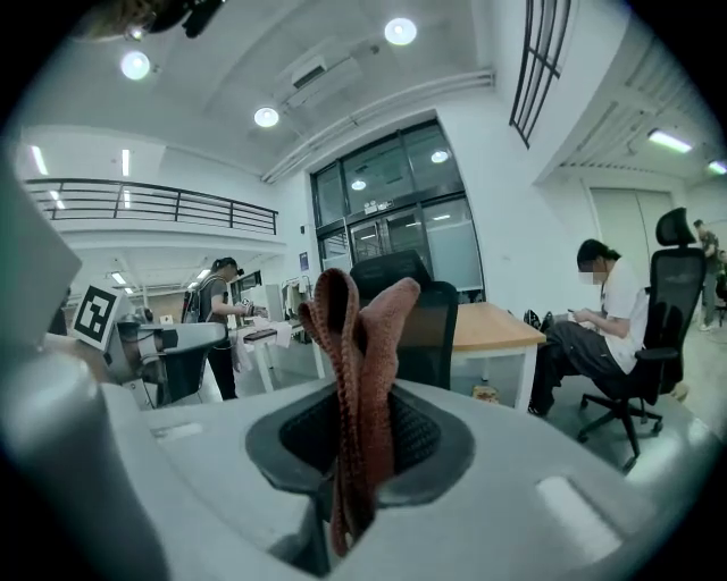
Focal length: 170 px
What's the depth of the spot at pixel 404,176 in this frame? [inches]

119.9 inches.

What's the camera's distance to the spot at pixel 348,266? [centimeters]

380.5 centimeters.

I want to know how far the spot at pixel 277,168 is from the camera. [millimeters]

3677 millimeters.

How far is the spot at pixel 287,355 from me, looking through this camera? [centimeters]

284.5 centimeters.

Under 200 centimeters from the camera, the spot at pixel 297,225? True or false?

False.

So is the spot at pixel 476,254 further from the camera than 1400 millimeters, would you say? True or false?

True.

